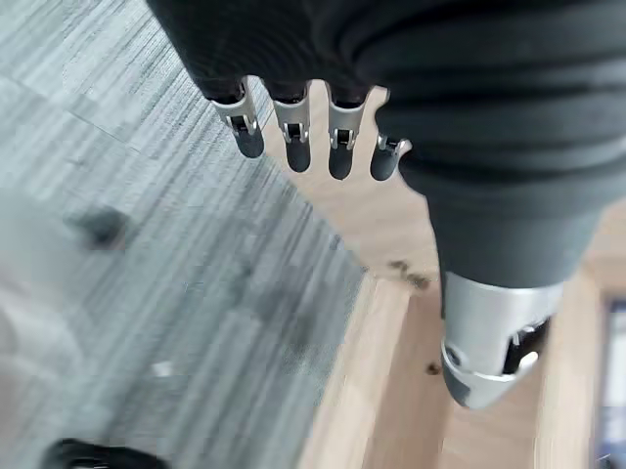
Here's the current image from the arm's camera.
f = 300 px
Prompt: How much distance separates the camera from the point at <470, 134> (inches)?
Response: Depth: 2.2 in.

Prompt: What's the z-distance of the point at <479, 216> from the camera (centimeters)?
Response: The point at <479, 216> sits about 6.3 cm away.

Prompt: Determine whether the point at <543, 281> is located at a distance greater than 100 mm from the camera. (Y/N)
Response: N.

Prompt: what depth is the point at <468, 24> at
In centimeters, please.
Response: Its depth is about 4.6 cm.

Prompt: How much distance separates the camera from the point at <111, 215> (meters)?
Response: 0.562 m or so.

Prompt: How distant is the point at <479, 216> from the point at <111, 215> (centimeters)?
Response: 65.1 cm

